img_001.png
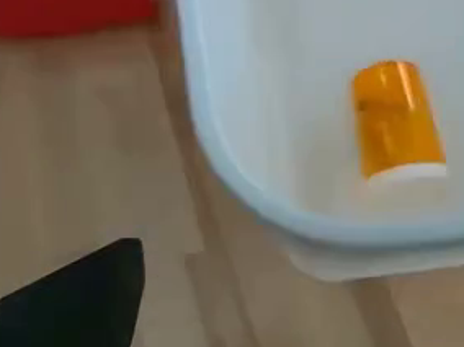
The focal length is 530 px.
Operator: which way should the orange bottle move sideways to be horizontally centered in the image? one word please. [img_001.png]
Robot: left
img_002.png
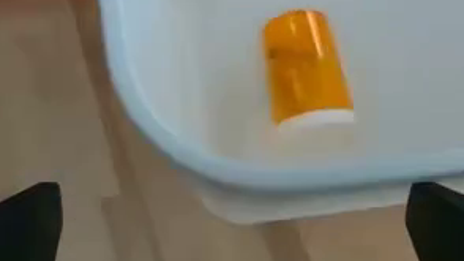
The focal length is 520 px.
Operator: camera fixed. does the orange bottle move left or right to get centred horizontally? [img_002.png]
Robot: left
